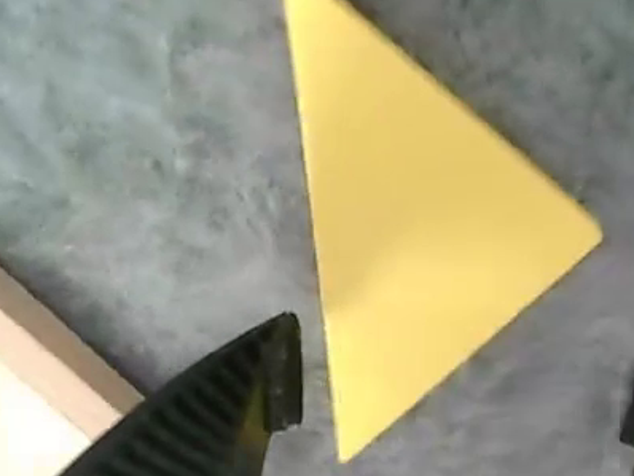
The yellow triangle at (419, 242) is how far from the camera, in inches?

5.0 inches.

what depth is point (582, 366) at
Report lengths in inches.

5.6 inches.

Camera-to-point (32, 384) range, in inches?

5.6 inches.

Camera distance of point (61, 403), in inches?

5.7 inches.

what is distance between the yellow triangle at (419, 242) and point (61, 403)
Report lengths in inches.

3.0 inches.

Could you estimate how far point (550, 285) is from the camera, in inches?

5.3 inches.

Less than 9 inches from the camera: is that where point (448, 362) is? Yes or no?

Yes.

